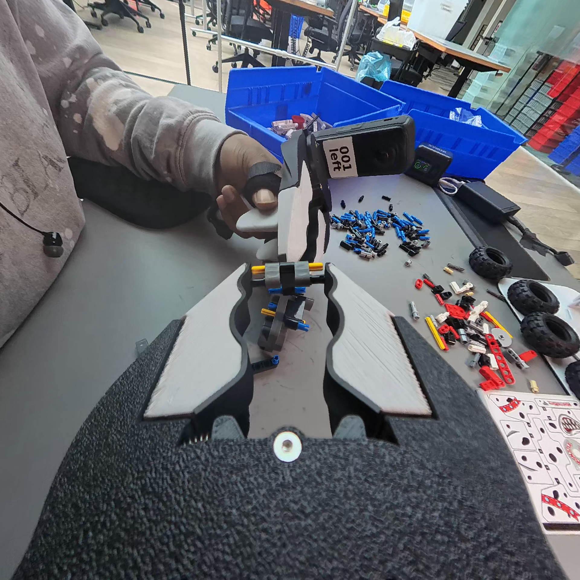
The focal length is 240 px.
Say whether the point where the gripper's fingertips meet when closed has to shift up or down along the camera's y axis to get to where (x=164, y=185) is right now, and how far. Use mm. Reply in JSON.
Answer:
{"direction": "up", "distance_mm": 116}

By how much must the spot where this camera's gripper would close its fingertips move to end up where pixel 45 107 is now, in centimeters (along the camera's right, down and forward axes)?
(-22.2, -15.1, 6.8)

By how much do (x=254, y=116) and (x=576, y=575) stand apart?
26.69 inches

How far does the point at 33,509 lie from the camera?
14.1 centimetres

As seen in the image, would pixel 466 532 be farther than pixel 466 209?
No

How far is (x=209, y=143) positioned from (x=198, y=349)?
237mm

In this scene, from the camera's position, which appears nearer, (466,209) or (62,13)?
(62,13)

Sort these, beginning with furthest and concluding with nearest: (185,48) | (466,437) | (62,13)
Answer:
(185,48) > (62,13) > (466,437)

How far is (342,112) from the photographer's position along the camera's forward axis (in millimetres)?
569

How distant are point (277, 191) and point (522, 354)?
331 millimetres

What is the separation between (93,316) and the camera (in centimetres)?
21.5

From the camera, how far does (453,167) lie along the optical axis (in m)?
0.577

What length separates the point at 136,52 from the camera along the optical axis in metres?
2.722

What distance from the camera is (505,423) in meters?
0.233

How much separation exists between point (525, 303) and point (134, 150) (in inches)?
19.90

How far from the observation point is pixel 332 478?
0.047 m

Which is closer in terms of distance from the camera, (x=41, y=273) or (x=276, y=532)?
(x=276, y=532)

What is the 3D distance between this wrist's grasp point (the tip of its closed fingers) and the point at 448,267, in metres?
0.316

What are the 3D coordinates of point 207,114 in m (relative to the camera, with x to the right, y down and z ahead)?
(-0.088, -0.186, 0.259)

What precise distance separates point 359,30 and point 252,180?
6.032m

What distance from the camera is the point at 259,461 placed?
4.9 cm

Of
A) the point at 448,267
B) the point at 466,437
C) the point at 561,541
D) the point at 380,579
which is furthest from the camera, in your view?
the point at 448,267

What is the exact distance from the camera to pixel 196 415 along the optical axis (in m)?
0.062

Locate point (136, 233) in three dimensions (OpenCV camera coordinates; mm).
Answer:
(-178, -66, 282)

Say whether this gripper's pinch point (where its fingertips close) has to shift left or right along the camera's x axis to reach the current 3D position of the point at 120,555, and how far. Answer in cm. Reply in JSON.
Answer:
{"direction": "left", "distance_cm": 2.7}

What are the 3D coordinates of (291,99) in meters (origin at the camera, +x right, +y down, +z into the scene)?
(0.004, -0.408, 0.523)

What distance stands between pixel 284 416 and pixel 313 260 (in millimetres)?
128
